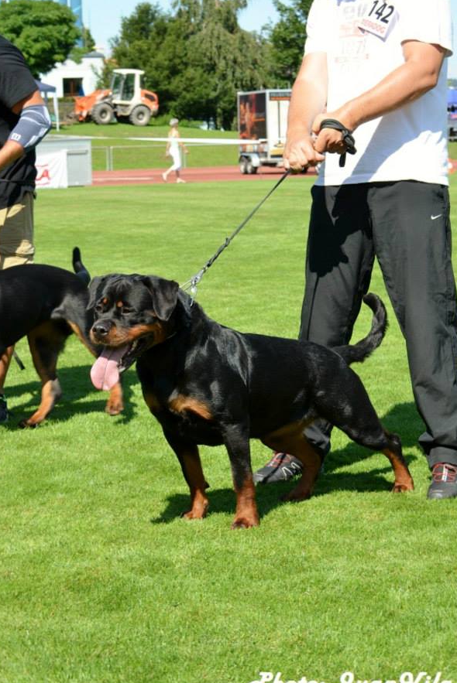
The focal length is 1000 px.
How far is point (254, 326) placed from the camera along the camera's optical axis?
923cm

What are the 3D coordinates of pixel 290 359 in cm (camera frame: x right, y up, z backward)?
(30, -9, -478)

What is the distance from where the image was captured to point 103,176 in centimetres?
3977

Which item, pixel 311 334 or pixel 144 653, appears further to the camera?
pixel 311 334

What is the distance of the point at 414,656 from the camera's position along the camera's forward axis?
3236 millimetres

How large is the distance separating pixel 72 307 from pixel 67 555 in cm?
263

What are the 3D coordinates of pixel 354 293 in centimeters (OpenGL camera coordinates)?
(67, 26, -529)

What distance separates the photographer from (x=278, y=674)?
3130 millimetres

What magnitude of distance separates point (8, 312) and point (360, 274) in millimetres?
2303

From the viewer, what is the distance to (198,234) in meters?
17.2

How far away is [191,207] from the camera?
23.3m

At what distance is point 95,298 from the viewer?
14.5ft

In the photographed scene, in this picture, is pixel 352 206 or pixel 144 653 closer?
pixel 144 653

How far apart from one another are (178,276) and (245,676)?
30.6 feet

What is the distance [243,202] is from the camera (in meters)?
24.9

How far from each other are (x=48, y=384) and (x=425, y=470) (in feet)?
8.71

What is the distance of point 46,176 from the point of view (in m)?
31.1

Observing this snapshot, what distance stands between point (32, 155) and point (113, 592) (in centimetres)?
380

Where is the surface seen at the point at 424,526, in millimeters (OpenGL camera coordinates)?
(887, -836, -4498)

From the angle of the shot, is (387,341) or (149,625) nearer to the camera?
(149,625)

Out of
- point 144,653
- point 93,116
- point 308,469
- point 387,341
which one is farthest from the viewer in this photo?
point 93,116

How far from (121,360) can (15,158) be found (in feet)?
7.88

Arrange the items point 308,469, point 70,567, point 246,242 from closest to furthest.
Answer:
point 70,567
point 308,469
point 246,242
